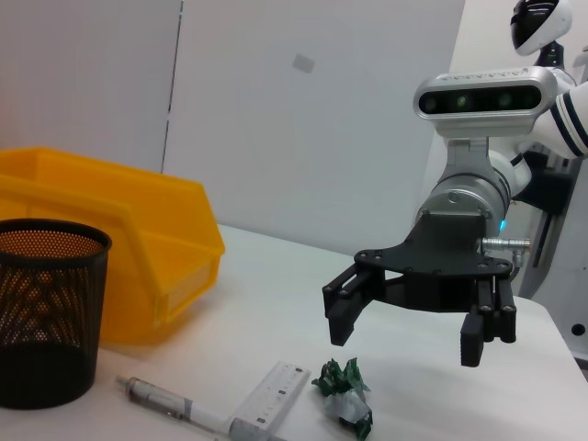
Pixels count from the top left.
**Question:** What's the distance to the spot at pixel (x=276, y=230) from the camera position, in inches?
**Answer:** 34.2 inches

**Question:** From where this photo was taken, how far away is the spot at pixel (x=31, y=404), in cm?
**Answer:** 35.8 centimeters

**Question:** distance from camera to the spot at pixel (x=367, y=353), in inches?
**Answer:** 20.6 inches

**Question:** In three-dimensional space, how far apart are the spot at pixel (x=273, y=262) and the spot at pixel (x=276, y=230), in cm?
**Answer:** 14.3 centimeters

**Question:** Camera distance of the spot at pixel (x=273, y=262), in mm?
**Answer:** 730 millimeters

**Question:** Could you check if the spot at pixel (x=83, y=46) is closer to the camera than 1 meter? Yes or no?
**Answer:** Yes

